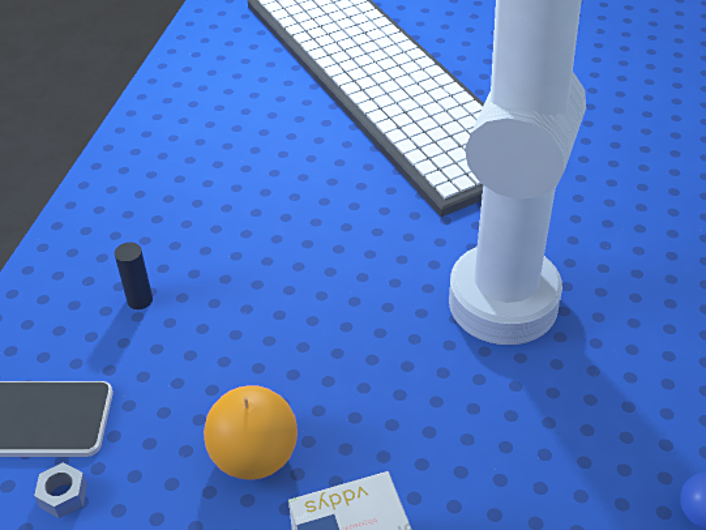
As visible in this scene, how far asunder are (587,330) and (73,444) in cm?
43.2

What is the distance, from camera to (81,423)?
2.578 feet

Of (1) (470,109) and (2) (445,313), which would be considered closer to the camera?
(2) (445,313)

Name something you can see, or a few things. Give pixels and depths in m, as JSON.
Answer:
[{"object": "nut", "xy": [56, 481], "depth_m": 0.751}, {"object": "cylinder", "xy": [133, 276], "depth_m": 0.849}, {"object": "keyboard", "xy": [381, 84], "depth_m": 1.077}]

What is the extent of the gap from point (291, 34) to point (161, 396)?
1.665ft

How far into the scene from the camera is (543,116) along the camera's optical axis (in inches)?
27.13

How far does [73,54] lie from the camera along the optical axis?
8.574ft

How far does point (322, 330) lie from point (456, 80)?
1.215 ft

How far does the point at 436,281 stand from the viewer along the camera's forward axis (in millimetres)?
896

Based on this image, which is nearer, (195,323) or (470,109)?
(195,323)

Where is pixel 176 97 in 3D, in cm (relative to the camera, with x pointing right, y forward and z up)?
(-19.4, 109.5, 18.4)

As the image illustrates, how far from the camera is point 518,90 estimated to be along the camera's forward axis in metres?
0.680

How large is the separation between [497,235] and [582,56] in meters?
0.441

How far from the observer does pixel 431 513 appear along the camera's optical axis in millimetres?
735

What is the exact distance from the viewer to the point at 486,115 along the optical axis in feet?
2.308

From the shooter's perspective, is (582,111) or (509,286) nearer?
(582,111)

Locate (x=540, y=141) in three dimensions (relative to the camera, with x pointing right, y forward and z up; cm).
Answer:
(13.0, 68.8, 8.5)

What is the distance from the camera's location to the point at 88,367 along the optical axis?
0.835m
